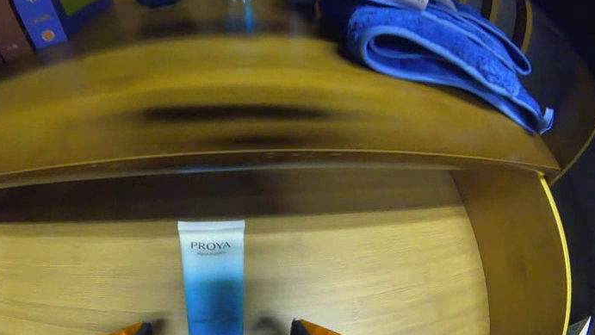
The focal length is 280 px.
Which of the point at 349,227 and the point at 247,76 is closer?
the point at 247,76

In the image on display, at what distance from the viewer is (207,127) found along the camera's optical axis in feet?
0.331

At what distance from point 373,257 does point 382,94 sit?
0.457ft

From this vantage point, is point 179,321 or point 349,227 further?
point 349,227

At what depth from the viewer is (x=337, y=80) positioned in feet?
0.453

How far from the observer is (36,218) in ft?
0.537

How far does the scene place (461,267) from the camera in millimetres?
217

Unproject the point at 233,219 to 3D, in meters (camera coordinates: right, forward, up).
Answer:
(-0.047, 0.203, -0.044)

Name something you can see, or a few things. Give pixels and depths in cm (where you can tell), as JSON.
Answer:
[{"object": "wooden drawer", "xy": [404, 274], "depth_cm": 20.2}, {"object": "folded blue towel", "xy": [430, 37]}, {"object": "white-and-blue tube", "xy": [213, 299]}, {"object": "countertop", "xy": [215, 119], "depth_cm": 10.5}]

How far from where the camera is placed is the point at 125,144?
90mm

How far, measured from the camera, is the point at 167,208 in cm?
19.7

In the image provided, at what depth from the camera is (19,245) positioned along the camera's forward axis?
0.144 m

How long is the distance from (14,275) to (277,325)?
228 mm

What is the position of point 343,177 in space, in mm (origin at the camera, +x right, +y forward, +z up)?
(40, 245, -9)

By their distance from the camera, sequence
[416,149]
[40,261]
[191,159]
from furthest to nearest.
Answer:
[40,261]
[416,149]
[191,159]

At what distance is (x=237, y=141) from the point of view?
9.8 cm

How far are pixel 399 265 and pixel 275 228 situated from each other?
107 millimetres

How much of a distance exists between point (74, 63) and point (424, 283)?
32.6cm
